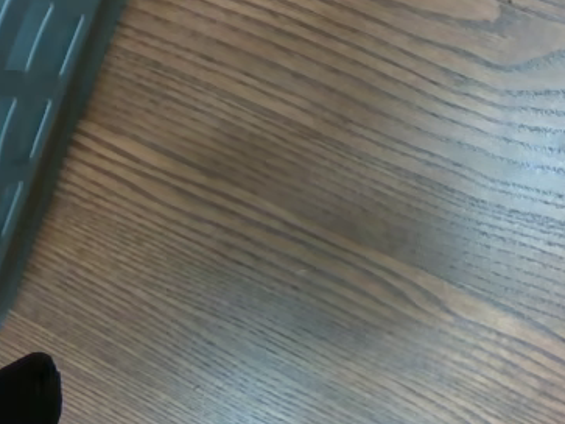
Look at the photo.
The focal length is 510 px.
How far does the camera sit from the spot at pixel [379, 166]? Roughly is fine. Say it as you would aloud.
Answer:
Twenty-three centimetres.
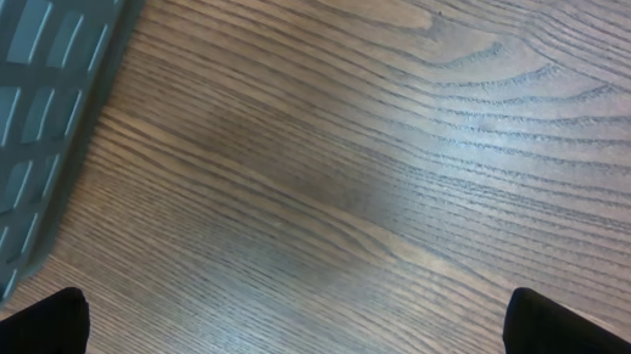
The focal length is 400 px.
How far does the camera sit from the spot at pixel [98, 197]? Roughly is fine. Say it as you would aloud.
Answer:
Twenty-five centimetres.
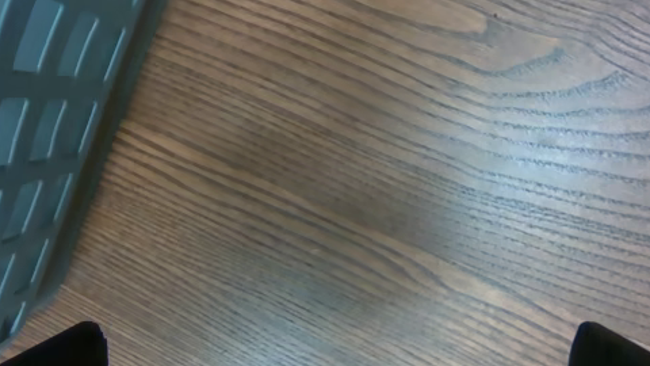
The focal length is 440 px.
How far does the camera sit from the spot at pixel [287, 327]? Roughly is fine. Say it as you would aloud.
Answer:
Twenty-five centimetres.
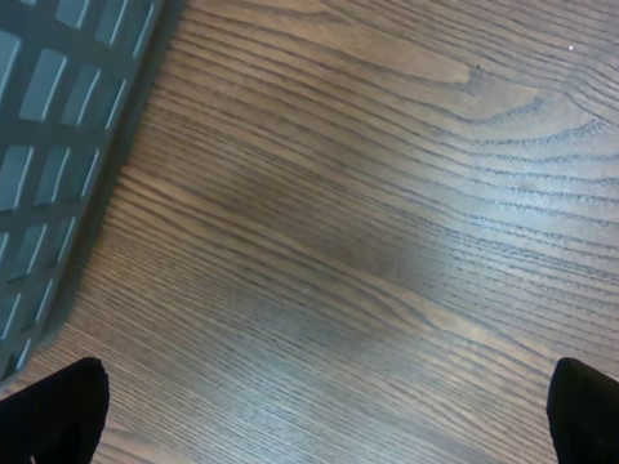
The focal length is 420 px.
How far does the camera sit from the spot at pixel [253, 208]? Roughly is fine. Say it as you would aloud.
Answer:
Twenty-five centimetres.
